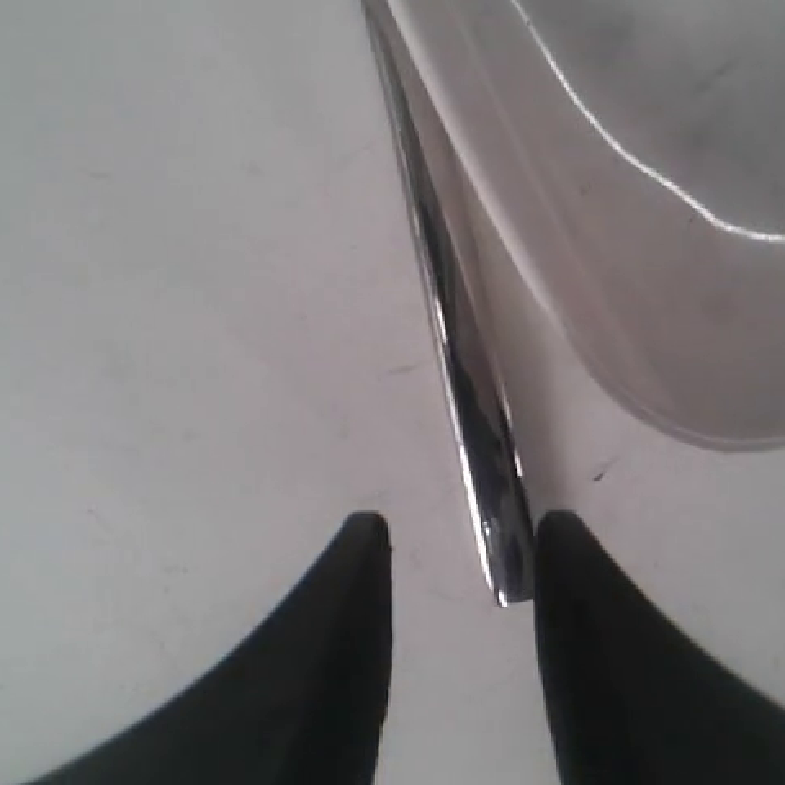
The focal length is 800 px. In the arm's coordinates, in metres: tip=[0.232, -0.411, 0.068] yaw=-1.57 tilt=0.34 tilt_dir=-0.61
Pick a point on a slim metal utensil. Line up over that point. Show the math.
Slim metal utensil: pixel (463, 376)
Where the gripper would land: (428, 514)
Gap right in the image ≈ 0.006 m
Gap up in the image ≈ 0.026 m
Image right, in the arm's axes = (cos(yaw), sin(yaw)) = (cos(-1.57), sin(-1.57)) = (0.001, -1.000)
Image up, in the arm's axes = (-sin(yaw), cos(yaw)) = (1.000, 0.001)
Move = gap right × image right + gap up × image up = 0.006 × (0.001, -1.000) + 0.026 × (1.000, 0.001) = (0.026, -0.006) m
New position = tip + move = (0.232, -0.411) + (0.026, -0.006) = (0.258, -0.417) m
Length of the move = √(0.026² + (-0.006)²) = 0.027 m
Lined up before the move (within 0.02 m)? 0.027 ≥ 0.02, so no
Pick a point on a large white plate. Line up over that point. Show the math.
Large white plate: pixel (717, 215)
Where the gripper would land: (428, 514)
Gap right in the image ≈ 0.053 m
Gap up in the image ≈ 0.056 m
Image right, in the arm's axes = (cos(yaw), sin(yaw)) = (cos(-1.57), sin(-1.57)) = (0.001, -1.000)
Image up, in the arm's axes = (-sin(yaw), cos(yaw)) = (1.000, 0.001)
Move = gap right × image right + gap up × image up = 0.053 × (0.001, -1.000) + 0.056 × (1.000, 0.001) = (0.056, -0.053) m
New position = tip + move = (0.232, -0.411) + (0.056, -0.053) = (0.288, -0.464) m
Length of the move = √(0.056² + (-0.053)²) = 0.077 m
Lined up before the move (within 0.02 m)? 0.077 ≥ 0.02, so no
